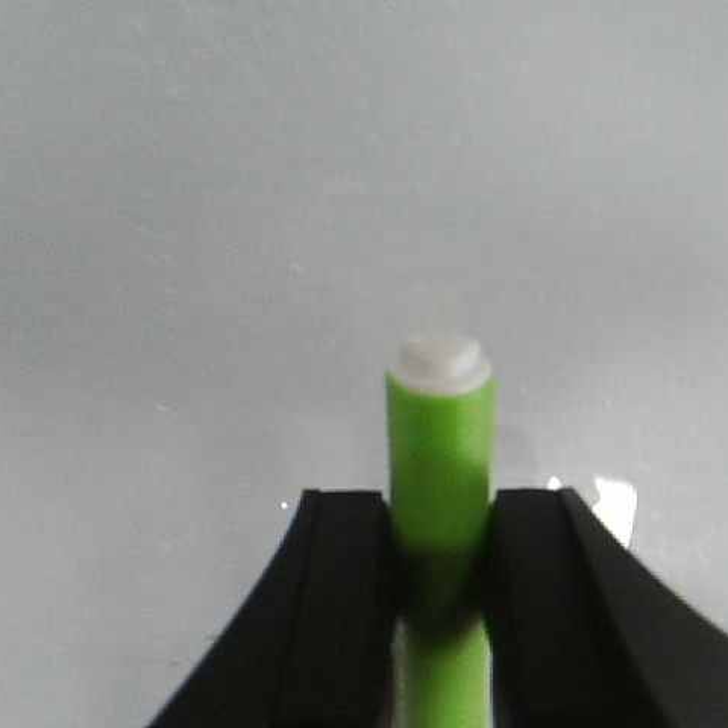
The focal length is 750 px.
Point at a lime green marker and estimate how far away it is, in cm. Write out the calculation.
Location: (440, 455)
Edges: (393, 530), (486, 530)
Span in the image = 486 - 393 = 93 px
Actual span ≈ 1.3 cm
Depth = focal length · actual span / span in the image = 750 · 1.3 / 93 = 10.5 cm
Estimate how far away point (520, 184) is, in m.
0.148
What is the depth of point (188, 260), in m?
0.150
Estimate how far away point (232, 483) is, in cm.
15.9
